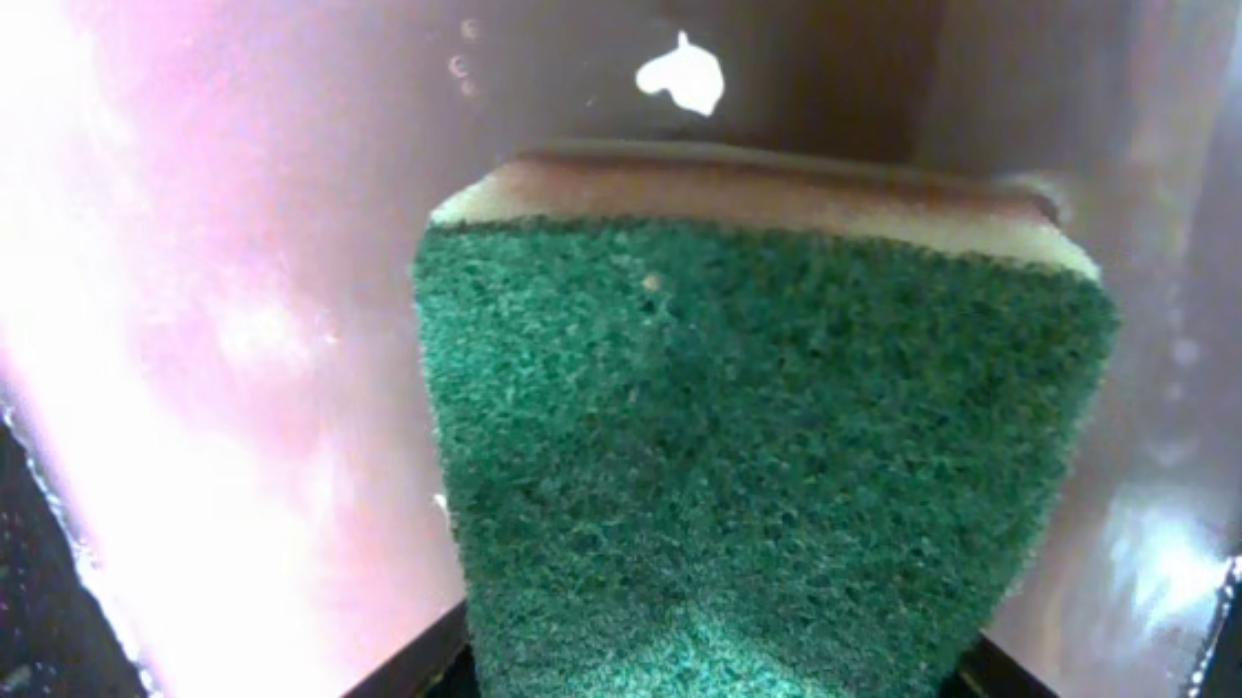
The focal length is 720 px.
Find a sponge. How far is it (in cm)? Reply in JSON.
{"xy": [767, 350], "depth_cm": 5.6}
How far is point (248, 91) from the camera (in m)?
0.081
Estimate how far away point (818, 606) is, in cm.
6.7
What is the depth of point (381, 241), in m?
0.087
